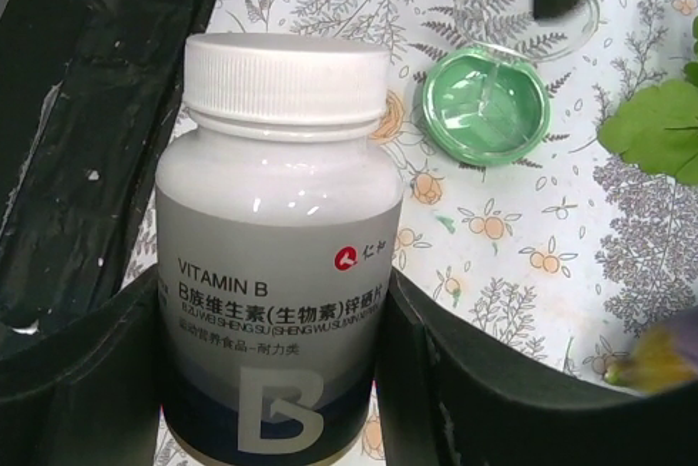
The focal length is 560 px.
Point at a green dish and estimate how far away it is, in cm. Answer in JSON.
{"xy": [485, 99], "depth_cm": 33.6}
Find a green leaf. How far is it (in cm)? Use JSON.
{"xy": [671, 130], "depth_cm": 32.7}
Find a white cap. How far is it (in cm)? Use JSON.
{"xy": [244, 77], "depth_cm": 9.2}
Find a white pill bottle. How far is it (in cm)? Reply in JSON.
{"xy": [279, 198], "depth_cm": 9.5}
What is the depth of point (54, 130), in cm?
33.7
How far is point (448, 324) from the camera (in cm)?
10.1
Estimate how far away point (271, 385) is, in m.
0.106
